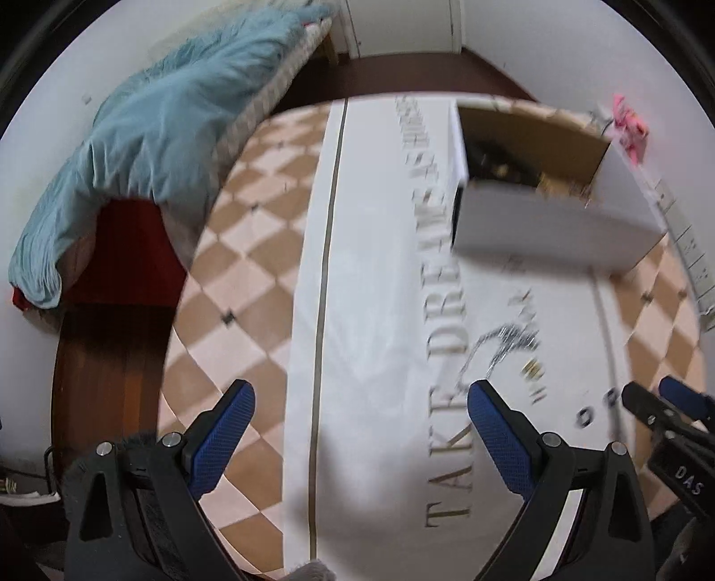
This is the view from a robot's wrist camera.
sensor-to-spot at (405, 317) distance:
7 inches
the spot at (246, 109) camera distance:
16 inches
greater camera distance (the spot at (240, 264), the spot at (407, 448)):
the spot at (240, 264)
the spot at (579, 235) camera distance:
6 inches
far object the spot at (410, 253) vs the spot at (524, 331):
the spot at (410, 253)
